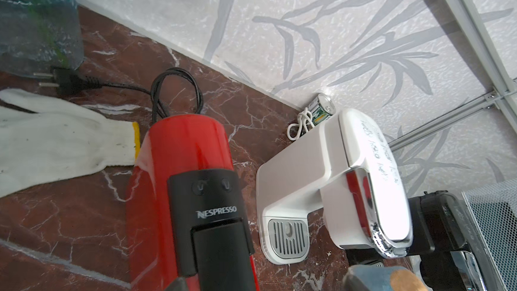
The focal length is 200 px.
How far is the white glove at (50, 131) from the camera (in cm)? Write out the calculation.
Actual size ≈ 11.7 cm
Opposite edges: (41, 95), (63, 179)
Apparent size = √((63 - 41)² + (179 - 95)²) = 87 px
Distance from the camera = focal length · actual size / apparent size = 200 · 11.7 / 87 = 26.9 cm
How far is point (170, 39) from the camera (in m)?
0.46
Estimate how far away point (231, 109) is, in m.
0.48
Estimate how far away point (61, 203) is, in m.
0.26
